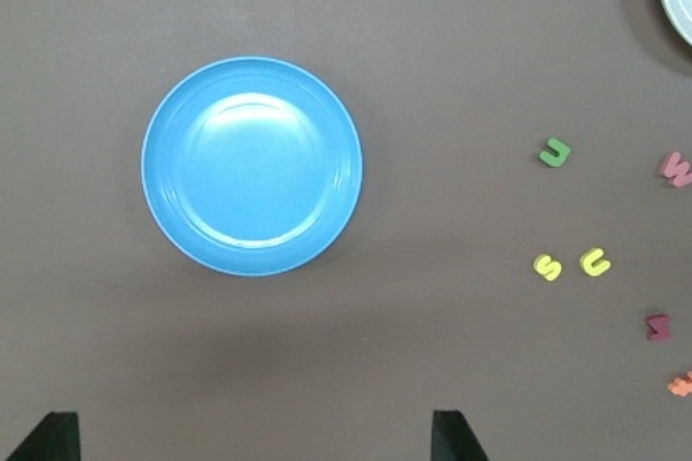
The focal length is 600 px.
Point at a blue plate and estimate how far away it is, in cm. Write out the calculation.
Location: (250, 148)
Edges: (142, 166), (361, 166)
Apparent span = 361 - 142 = 219 px
Physical span ~ 19.7 cm
Depth = focal length * physical span / apparent span = 600 * 19.7 / 219 = 54.0 cm
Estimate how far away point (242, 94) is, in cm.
54.5
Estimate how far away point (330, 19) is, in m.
0.548
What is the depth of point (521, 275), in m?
0.583
